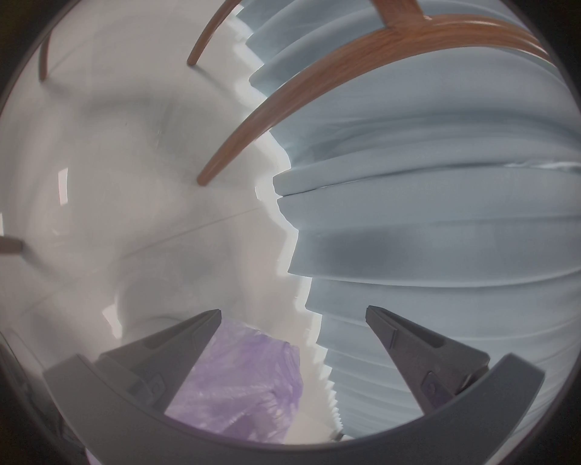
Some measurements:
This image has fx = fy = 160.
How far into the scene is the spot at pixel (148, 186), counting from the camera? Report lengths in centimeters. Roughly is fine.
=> 22 centimeters.
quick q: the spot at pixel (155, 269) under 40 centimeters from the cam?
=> Yes.
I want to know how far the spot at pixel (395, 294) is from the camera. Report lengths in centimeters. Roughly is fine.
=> 37 centimeters.
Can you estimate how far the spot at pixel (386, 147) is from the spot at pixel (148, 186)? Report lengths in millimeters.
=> 440 millimeters.
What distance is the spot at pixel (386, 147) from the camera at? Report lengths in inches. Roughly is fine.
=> 9 inches.
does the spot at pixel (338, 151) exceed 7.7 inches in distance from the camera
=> Yes.
